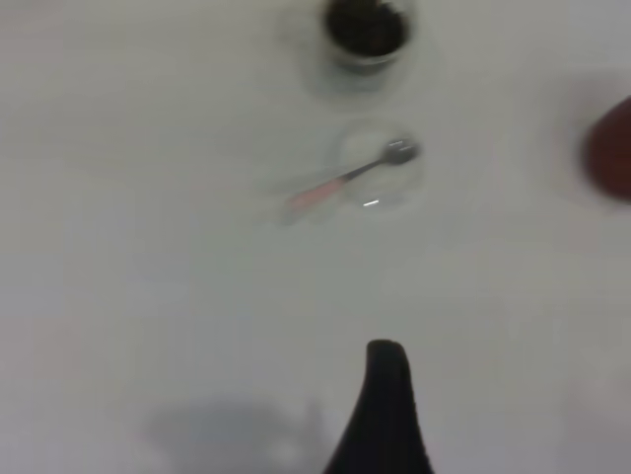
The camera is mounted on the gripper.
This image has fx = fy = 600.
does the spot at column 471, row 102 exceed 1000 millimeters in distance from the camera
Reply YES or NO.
NO.
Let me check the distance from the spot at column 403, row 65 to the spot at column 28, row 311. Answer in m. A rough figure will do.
0.40 meters.
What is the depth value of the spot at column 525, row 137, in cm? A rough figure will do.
58 centimeters.
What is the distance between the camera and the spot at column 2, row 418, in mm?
476 millimeters.
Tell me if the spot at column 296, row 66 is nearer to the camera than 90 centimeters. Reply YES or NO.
YES.
